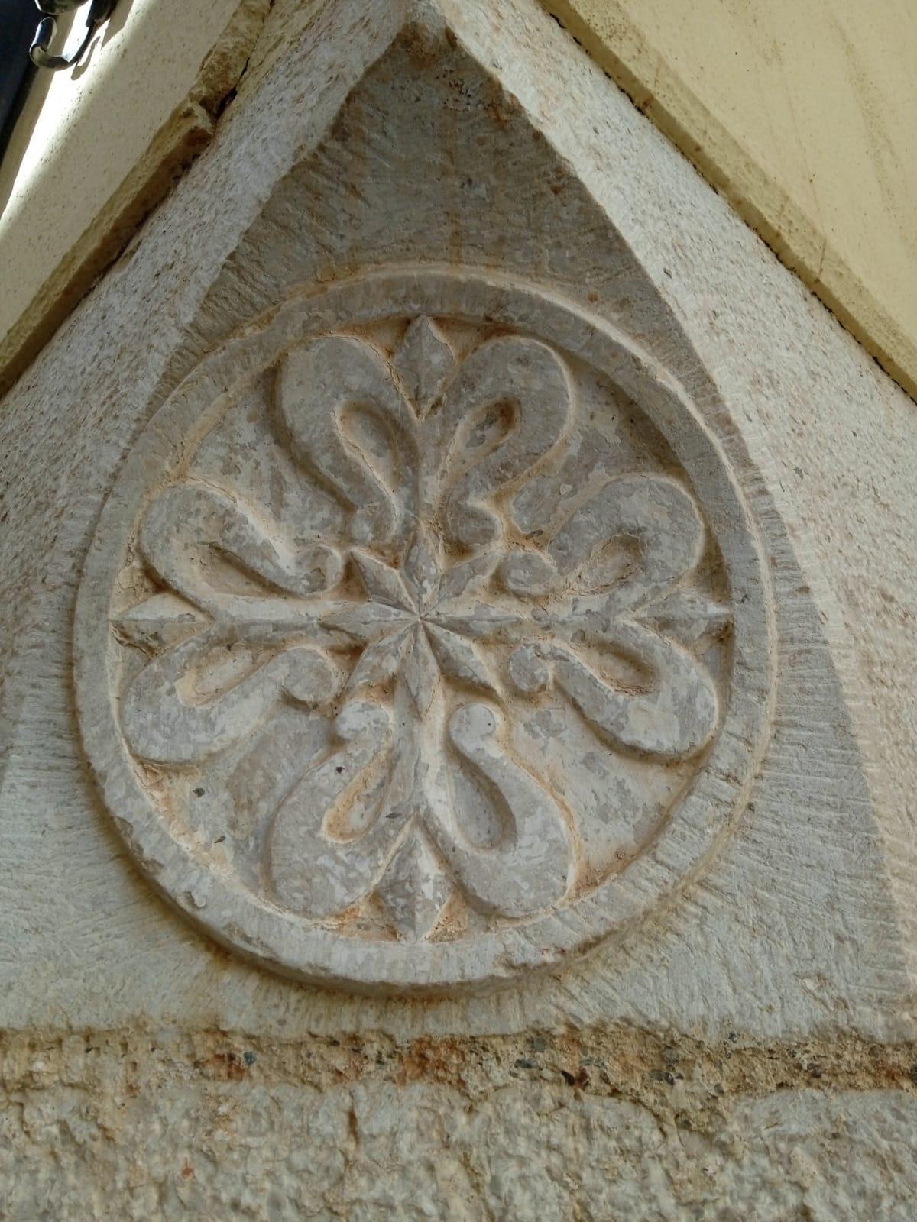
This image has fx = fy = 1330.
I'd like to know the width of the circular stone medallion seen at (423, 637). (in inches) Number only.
15.6

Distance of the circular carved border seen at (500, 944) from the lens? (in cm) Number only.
66.0

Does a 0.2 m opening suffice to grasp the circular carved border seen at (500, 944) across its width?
no

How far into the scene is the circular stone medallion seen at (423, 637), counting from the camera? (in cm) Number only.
73.4

